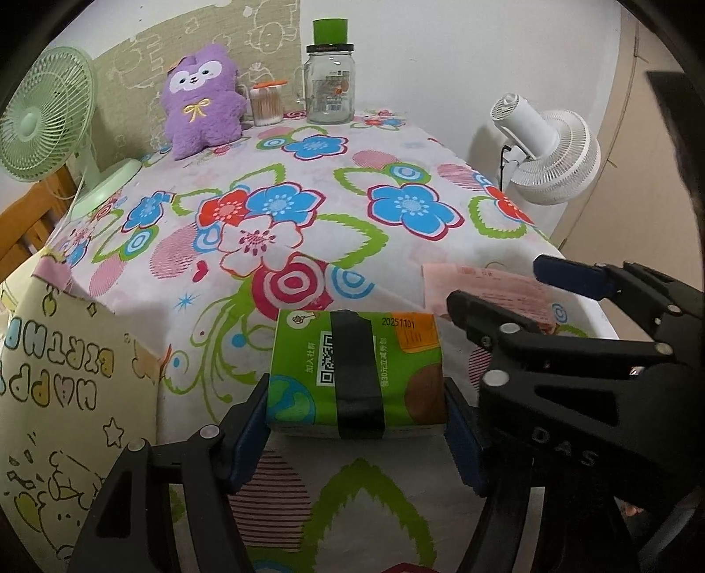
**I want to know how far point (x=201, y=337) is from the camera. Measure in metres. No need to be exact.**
I'd say 0.14 metres.

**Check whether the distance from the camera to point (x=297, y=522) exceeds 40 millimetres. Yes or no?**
yes

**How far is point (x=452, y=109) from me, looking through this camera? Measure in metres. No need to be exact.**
Approximately 0.50 metres.

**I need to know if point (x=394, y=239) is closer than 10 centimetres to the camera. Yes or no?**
no

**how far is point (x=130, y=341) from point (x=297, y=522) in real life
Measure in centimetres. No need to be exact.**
Estimated: 11 centimetres.

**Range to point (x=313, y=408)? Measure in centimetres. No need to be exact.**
10 centimetres from the camera.

